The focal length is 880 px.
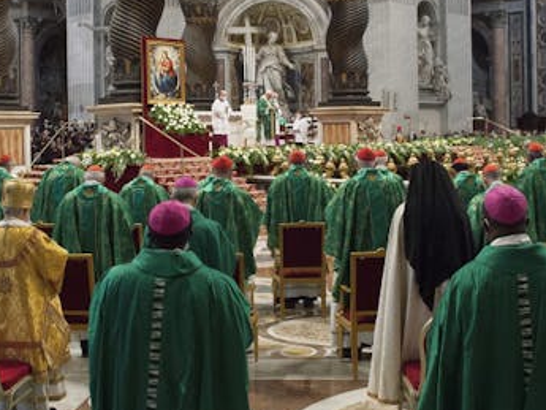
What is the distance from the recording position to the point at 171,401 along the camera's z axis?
327 centimetres

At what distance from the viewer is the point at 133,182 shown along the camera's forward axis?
8485mm

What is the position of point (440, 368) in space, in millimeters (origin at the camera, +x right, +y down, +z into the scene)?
(615, 595, 3284)

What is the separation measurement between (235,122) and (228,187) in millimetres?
9675

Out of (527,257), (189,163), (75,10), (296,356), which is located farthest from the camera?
(75,10)

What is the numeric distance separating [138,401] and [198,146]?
959cm

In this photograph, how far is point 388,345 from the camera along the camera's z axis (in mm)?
5412

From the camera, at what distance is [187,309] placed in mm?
3235

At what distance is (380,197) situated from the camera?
7394 millimetres

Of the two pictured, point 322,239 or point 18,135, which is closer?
point 322,239

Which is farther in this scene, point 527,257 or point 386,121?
point 386,121

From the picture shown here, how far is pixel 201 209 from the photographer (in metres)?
8.39

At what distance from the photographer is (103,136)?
12878mm

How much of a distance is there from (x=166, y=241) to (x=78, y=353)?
4547mm

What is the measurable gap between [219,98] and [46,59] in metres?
17.6

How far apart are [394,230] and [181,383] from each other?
2.39 meters

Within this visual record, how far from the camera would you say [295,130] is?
19832 millimetres

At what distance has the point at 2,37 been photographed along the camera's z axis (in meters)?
13.5

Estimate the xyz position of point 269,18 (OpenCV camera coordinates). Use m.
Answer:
(-0.09, -5.30, 24.64)

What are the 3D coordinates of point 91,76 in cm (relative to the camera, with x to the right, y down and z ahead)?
(-497, -350, 2373)

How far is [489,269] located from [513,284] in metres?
0.09

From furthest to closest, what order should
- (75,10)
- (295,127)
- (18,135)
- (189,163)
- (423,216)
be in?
(75,10) → (295,127) → (18,135) → (189,163) → (423,216)

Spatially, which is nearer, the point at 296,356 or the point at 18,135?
the point at 296,356
